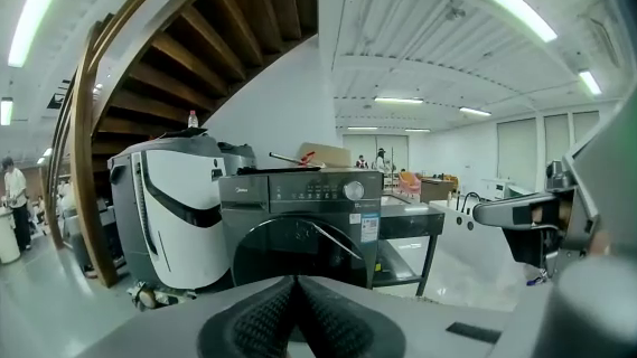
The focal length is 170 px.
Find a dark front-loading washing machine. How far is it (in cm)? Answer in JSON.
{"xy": [311, 222], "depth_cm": 57.5}
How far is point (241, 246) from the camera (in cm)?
64.5
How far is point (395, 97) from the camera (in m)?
3.623
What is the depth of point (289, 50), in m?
1.797
